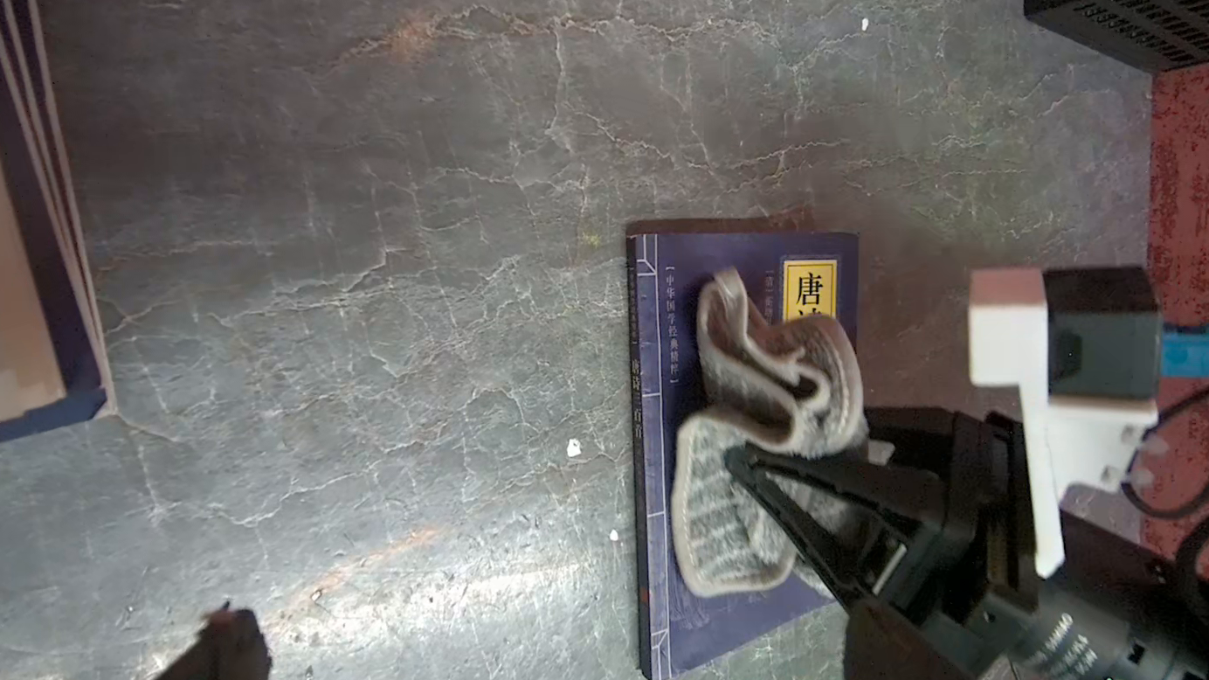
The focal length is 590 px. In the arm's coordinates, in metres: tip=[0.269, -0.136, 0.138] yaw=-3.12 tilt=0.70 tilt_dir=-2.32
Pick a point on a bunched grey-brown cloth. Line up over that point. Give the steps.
Bunched grey-brown cloth: at (724, 535)
Spot straight below the gripper: (371, 458)
Gap right in the picture ~ 0.157 m
Gap up in the picture ~ -0.049 m
Picture right, in the arm's axes = (cos(yaw), sin(yaw)) = (cos(-3.12), sin(-3.12)) = (-1.000, -0.022)
Picture up, in the arm's axes = (-sin(yaw), cos(yaw)) = (0.022, -1.000)
Move = gap right * picture right + gap up * picture up = 0.157 * (-1.000, -0.022) + (-0.049) * (0.022, -1.000) = (-0.158, 0.046) m
New position = tip + move = (0.269, -0.136) + (-0.158, 0.046) = (0.111, -0.090) m
Length of the move = sqrt((-0.158)**2 + 0.046**2) = 0.165 m
Lined up before moving (within 0.02 m)? 0.165 >= 0.02, so no
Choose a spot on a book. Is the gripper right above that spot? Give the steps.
Book: at (715, 629)
Spot straight below the gripper: (371, 458)
Gap right in the picture ~ 0.156 m
Gap up in the picture ~ -0.092 m
Picture right, in the arm's axes = (cos(yaw), sin(yaw)) = (cos(-3.12), sin(-3.12)) = (-1.000, -0.022)
Picture up, in the arm's axes = (-sin(yaw), cos(yaw)) = (0.022, -1.000)
Move = gap right * picture right + gap up * picture up = 0.156 * (-1.000, -0.022) + (-0.092) * (0.022, -1.000) = (-0.158, 0.089) m
New position = tip + move = (0.269, -0.136) + (-0.158, 0.089) = (0.111, -0.047) m
Length of the move = sqrt((-0.158)**2 + 0.089**2) = 0.181 m
Lined up (within 0.02 m)? 0.181 >= 0.02, so no
